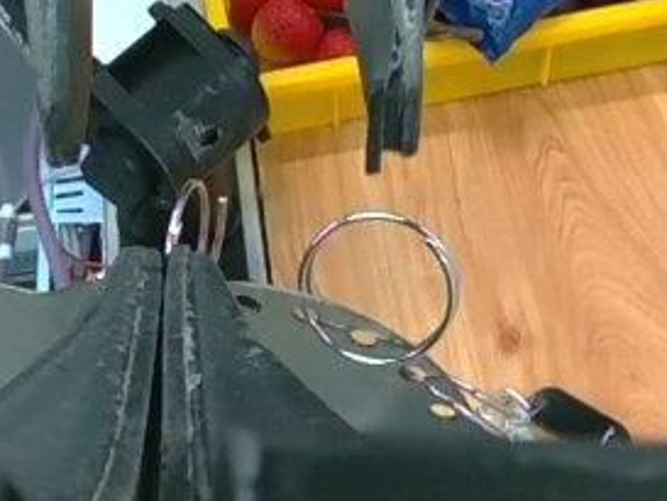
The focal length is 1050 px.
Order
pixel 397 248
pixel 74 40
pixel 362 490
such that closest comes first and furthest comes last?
pixel 362 490 → pixel 74 40 → pixel 397 248

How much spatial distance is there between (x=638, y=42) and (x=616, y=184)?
0.284 feet

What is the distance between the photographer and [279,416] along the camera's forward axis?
88mm

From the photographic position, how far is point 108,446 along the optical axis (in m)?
0.08

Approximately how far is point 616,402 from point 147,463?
0.48 metres

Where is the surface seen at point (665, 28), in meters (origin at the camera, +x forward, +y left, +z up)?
(0.618, -0.184, 0.127)

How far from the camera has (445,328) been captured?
0.56m

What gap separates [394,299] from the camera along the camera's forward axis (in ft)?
1.88

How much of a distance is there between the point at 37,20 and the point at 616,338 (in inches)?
17.91

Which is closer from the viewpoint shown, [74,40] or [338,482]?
[338,482]

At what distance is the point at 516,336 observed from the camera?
0.56 meters

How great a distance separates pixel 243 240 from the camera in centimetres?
58.7

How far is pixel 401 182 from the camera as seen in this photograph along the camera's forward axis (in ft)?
2.01

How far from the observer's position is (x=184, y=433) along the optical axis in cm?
8.4

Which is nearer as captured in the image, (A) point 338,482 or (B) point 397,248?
(A) point 338,482

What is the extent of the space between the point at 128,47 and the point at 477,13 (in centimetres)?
19.8

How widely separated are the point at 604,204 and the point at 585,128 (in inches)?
2.08

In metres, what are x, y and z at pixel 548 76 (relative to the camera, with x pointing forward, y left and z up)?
(0.638, -0.123, 0.103)

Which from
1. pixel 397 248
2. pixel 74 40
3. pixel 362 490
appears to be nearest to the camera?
pixel 362 490

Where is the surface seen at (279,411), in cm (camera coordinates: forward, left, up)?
(8.9, 0.5, -1.3)

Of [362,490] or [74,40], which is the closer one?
[362,490]

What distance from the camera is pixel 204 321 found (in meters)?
0.11
